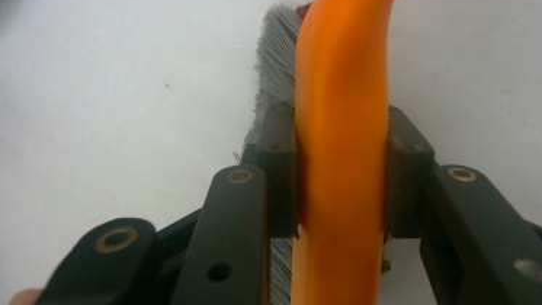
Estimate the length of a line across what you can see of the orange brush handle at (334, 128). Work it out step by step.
Physical size ≈ 2.3 cm
Opposite edges: (297, 124), (385, 134)
Size in the image = √((385 - 297)² + (134 - 124)²) = 89 px
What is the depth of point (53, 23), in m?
0.187
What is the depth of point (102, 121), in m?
0.175
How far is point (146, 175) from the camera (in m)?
0.165
